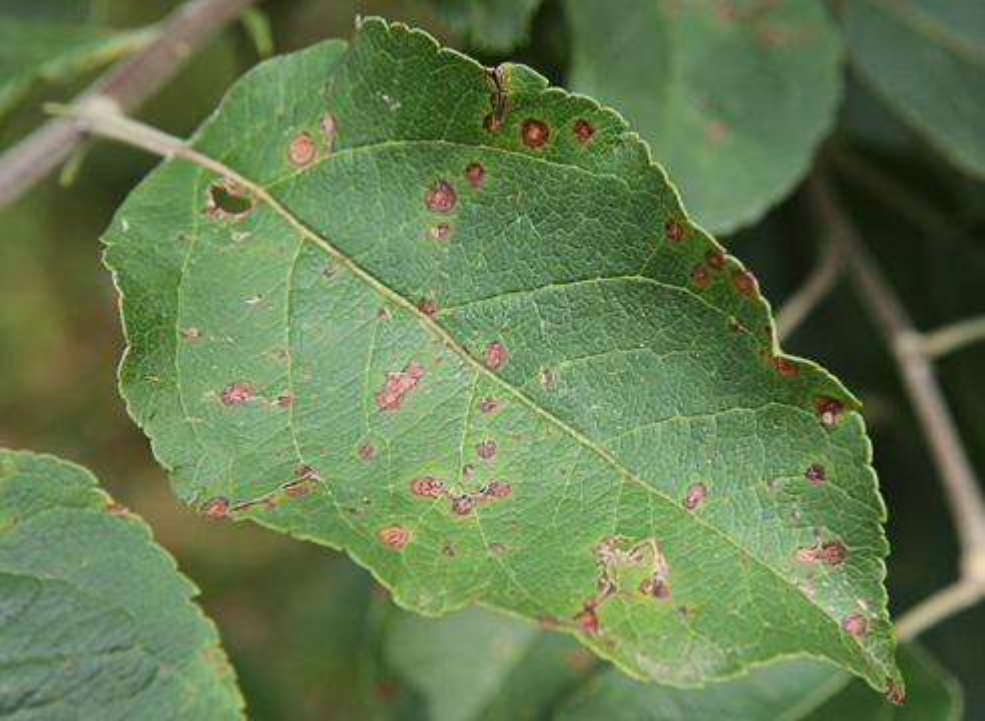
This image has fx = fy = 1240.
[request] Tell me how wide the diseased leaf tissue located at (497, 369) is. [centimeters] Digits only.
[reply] 4.6
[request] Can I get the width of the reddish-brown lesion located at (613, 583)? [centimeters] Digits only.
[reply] 0.8
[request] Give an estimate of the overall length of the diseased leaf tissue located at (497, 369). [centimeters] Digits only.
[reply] 7.9
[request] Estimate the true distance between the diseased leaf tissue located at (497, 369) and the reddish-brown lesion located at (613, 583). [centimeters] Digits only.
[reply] 2.2
